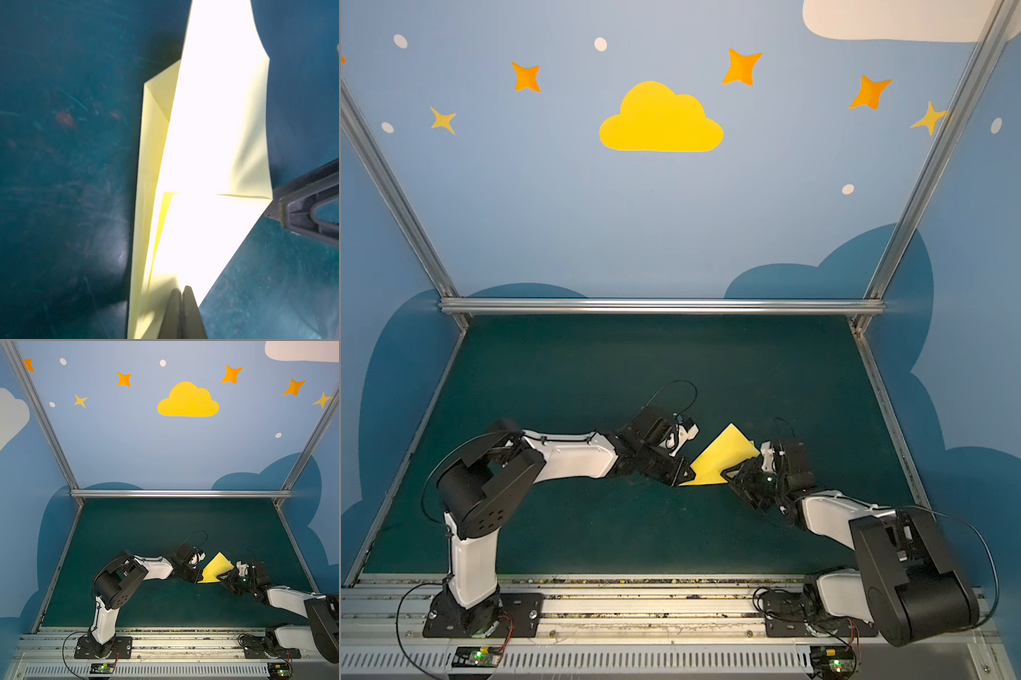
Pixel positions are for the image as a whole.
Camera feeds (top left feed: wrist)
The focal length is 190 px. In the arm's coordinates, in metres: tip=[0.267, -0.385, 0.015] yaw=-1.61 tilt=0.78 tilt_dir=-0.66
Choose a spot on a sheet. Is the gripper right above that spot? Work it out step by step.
Sheet: pixel (207, 132)
Where the gripper would land: (176, 282)
Error right in the picture ≈ 0.010 m
Error up in the picture ≈ 0.072 m
Picture right, in the arm's axes = (cos(yaw), sin(yaw)) = (cos(-1.61), sin(-1.61)) = (-0.039, -0.999)
Picture up, in the arm's axes = (-sin(yaw), cos(yaw)) = (0.999, -0.039)
Move = error right × picture right + error up × picture up = 0.010 × (-0.039, -0.999) + 0.072 × (0.999, -0.039) = (0.072, -0.013) m
Target = tip + move = (0.267, -0.385) + (0.072, -0.013) = (0.339, -0.398) m
Length of the move = √(0.072² + (-0.013)²) = 0.073 m
Lined up (within 0.02 m)? 0.073 ≥ 0.02, so no
